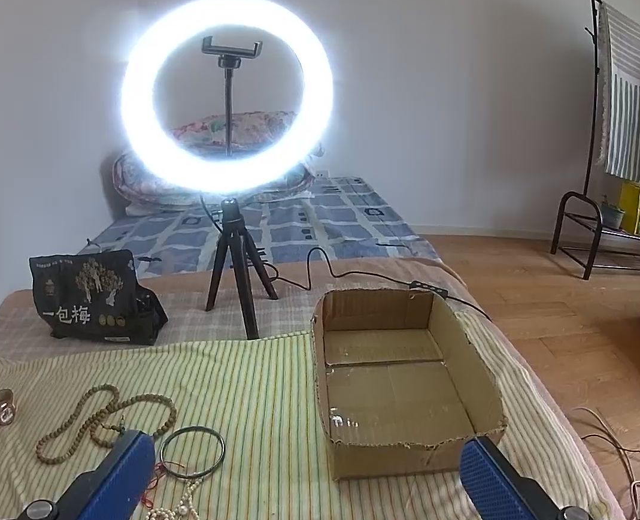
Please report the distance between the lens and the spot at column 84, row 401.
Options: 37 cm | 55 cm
37 cm
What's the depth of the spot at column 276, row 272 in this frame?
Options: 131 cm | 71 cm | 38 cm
71 cm
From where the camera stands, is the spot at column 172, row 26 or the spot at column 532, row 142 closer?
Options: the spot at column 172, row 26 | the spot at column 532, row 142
the spot at column 172, row 26
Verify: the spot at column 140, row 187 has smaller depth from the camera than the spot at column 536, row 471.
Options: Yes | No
No
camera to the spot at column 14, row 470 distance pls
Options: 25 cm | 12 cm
25 cm
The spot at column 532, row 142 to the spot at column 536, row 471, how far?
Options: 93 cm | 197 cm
197 cm
